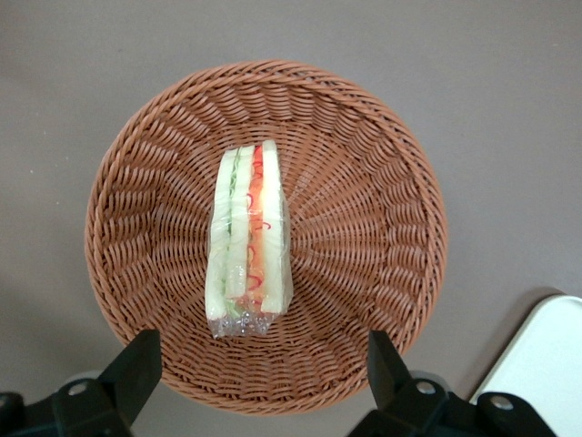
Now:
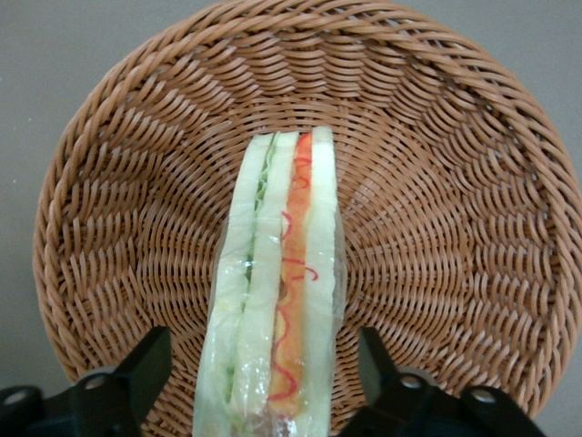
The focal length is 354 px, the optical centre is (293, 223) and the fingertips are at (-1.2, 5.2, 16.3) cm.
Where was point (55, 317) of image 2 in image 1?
[102, 286]
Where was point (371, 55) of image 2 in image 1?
[292, 93]
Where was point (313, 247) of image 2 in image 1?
[267, 210]
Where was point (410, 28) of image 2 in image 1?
[312, 76]
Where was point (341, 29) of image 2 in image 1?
[270, 80]
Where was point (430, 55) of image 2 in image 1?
[324, 90]
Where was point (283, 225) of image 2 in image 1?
[248, 200]
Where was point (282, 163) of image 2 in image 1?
[245, 165]
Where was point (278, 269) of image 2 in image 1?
[247, 225]
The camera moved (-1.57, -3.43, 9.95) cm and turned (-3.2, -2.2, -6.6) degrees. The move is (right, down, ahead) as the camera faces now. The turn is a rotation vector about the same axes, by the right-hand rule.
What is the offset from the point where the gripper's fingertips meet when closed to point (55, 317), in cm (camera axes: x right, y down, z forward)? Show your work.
Match in image 1: (102, 286)
Lens distortion: small
Corrected for the turn = (102, 286) rotated by (3.2, 2.2, 6.6) degrees = (116, 244)
Disparity in y = 244 - 317 = -73 px
Pixels from centre = 244 - 223 = 21 px
Depth = (focal length * move down - pixels from centre * move ahead) / disparity = (354 * (-3.43) - 21 * 9.95) / (-73) = (-1214.22 - 208.95) / (-73) = -1423.17 / (-73) = 19.5 cm
Right of the camera ~ -13.3 cm
Down from the camera ~ 5.2 cm
Offset = (right, down, depth) - fingertips = (-13.3, 5.2, 19.5) - (-1.2, 5.2, 16.3) = (-12.1, 0.0, 3.2) cm
Between the fingers? no
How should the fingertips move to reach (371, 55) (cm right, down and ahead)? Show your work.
Match in image 1: (292, 93)
Lens distortion: small
Corrected for the turn = (292, 93) rotated by (3.2, 2.2, 6.6) degrees = (322, 71)
Disparity in x = 322 - 371 = -49 px
Pixels from centre = 322 - 293 = 29 px
Depth = (focal length * move right - pixels from centre * move ahead) / disparity = (354 * (-1.57) - 29 * 9.95) / (-49) = (-555.78 - 288.55) / (-49) = -844.33 / (-49) = 17.2 cm
Right of the camera = (x - centre x) * depth / focal length = (371 - 293) * 17.2 / 354 = 3.8 cm
Down from the camera = (y - centre y) * depth / focal length = (55 - 223) * 17.2 / 354 = -8.2 cm
Offset = (right, down, depth) - fingertips = (3.8, -8.2, 17.2) - (-1.2, 5.2, 16.3) = (5.0, -13.4, 0.9) cm
Between the fingers? no
